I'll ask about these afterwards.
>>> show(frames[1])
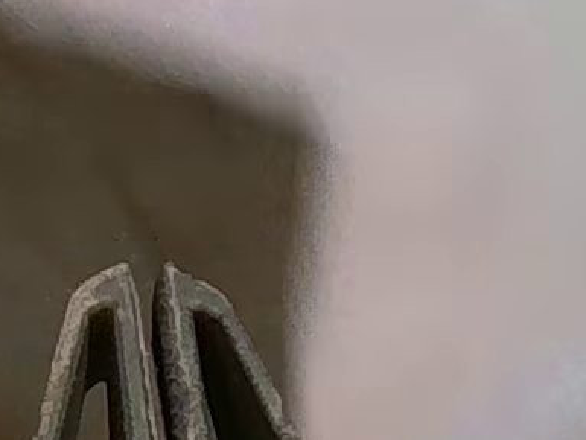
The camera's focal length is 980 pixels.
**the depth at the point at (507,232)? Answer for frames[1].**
~324 millimetres

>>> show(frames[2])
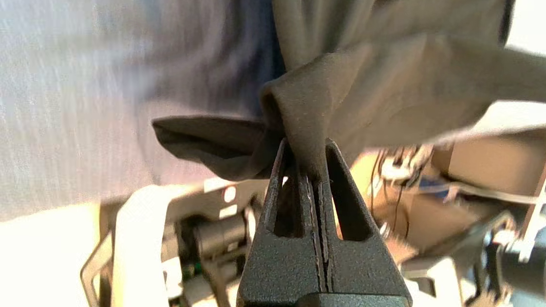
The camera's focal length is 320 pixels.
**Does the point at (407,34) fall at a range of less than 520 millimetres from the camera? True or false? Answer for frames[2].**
True

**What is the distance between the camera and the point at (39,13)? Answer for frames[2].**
~162 millimetres

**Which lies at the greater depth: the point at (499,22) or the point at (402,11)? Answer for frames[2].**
The point at (499,22)

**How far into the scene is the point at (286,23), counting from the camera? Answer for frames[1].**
~333 millimetres

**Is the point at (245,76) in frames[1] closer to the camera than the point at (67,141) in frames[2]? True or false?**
False

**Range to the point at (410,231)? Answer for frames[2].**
~1405 millimetres

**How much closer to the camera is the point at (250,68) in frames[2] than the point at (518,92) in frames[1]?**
92 millimetres

